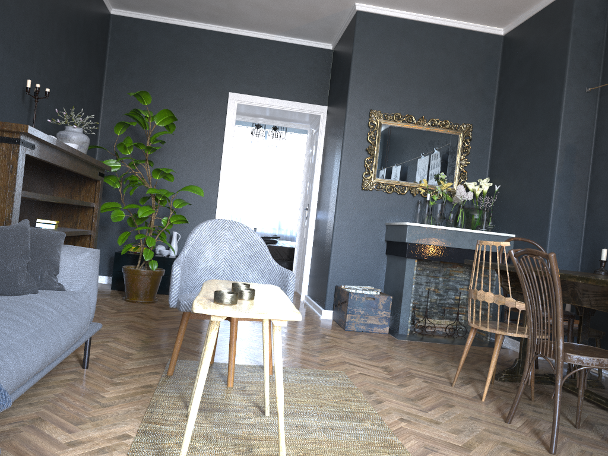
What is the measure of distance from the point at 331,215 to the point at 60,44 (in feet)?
9.13

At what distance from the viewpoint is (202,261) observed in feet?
9.31

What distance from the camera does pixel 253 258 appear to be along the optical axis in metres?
2.93

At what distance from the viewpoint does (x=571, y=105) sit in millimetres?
4154

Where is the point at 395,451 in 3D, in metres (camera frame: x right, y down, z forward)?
(0.34, 0.80, 1.97)

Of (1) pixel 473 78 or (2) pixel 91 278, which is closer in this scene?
(2) pixel 91 278

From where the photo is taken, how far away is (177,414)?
6.89ft

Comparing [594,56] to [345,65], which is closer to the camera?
[594,56]

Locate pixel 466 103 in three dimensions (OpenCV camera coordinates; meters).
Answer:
(1.60, -1.31, 5.18)

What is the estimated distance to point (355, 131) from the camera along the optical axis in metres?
5.03

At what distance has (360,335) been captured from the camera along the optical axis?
433 cm

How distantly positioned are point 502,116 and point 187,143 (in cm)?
333

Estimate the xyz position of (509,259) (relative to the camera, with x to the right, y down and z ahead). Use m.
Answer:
(1.81, 0.20, 4.66)

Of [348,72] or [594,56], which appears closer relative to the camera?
[594,56]

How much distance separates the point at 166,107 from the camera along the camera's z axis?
5874mm

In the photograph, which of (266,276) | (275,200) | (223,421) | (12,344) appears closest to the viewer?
(12,344)

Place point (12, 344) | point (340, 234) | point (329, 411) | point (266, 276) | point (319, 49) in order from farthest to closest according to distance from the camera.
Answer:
1. point (319, 49)
2. point (340, 234)
3. point (266, 276)
4. point (329, 411)
5. point (12, 344)

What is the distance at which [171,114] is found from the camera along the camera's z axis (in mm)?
4683

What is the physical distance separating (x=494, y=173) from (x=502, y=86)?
33.6 inches

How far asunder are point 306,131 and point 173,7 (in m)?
5.57

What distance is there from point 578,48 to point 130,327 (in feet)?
13.1

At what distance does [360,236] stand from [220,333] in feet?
6.10

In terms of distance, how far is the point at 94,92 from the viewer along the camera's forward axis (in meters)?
5.45
